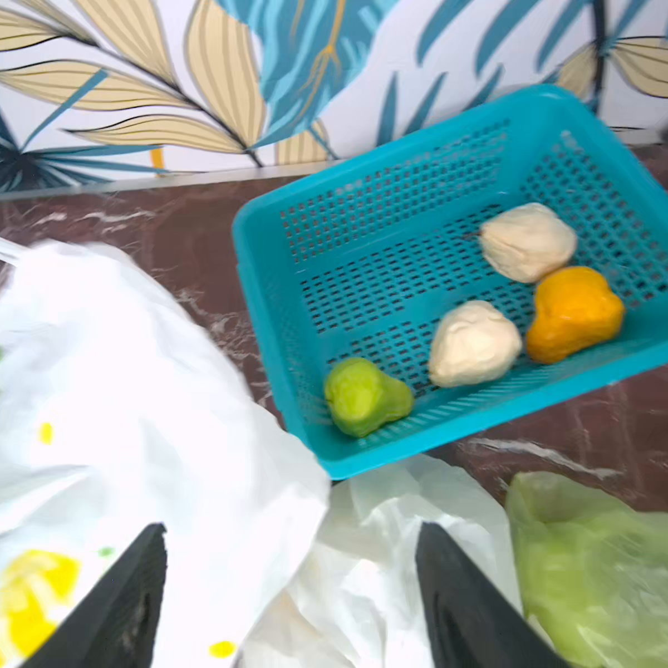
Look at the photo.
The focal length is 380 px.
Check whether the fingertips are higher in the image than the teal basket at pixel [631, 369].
no
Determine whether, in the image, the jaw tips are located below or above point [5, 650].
above
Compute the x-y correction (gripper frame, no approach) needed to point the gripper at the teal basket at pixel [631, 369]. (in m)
right by 0.249 meters / down by 0.060 meters
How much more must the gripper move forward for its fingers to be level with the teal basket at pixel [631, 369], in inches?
6.8 inches
